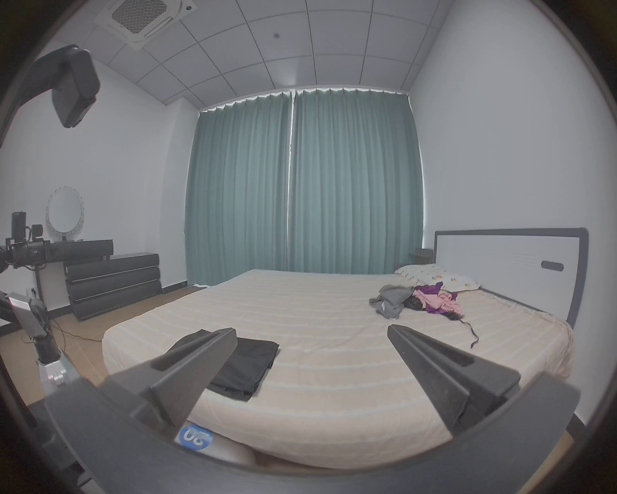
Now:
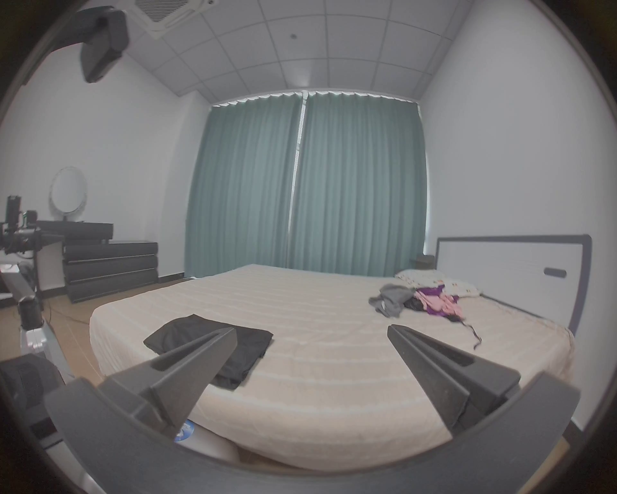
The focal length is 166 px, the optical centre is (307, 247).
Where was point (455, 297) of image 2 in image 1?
[453, 294]
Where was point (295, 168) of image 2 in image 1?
[289, 170]
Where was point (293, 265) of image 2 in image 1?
[294, 267]
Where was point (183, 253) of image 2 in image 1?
[184, 262]
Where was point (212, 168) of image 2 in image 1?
[207, 175]
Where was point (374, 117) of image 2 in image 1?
[366, 113]
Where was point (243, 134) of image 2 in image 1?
[235, 138]
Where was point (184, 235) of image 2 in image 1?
[184, 244]
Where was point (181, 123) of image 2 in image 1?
[172, 132]
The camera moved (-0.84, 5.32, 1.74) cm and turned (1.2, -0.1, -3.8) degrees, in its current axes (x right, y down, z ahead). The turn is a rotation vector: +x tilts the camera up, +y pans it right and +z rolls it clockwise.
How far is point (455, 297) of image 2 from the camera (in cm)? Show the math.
In image 1: (453, 294)
Lens distortion: too large to triangulate
Depth ≈ 66.4 cm
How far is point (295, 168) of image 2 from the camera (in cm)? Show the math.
In image 1: (289, 170)
Lens distortion: small
Corrected for the turn = (289, 170) rotated by (-1.2, 0.1, 3.8) degrees = (294, 173)
Shift in y = 173 - 168 = 5 px, too small to triangulate
Depth ≈ 195.0 cm
